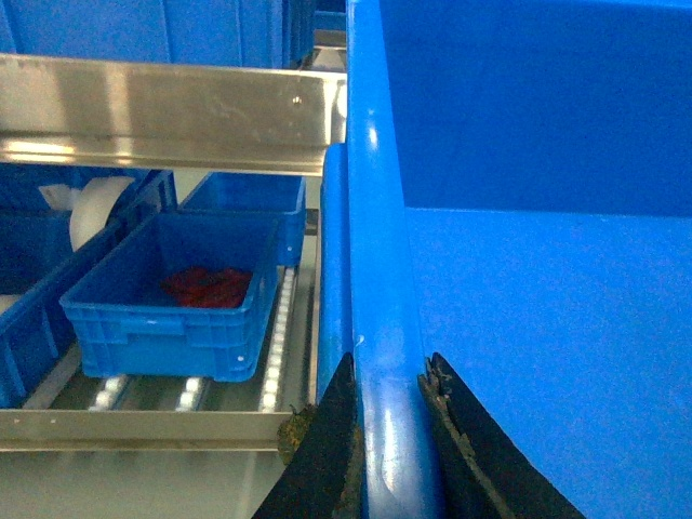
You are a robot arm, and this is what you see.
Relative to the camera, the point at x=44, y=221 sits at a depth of 39.6 inches.
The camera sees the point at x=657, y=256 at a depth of 12.9 inches.
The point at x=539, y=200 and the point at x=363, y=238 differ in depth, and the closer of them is the point at x=363, y=238.
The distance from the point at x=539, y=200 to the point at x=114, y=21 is 16.6 inches.
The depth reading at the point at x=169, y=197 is 43.3 inches.
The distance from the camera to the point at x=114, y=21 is 16.4 inches.
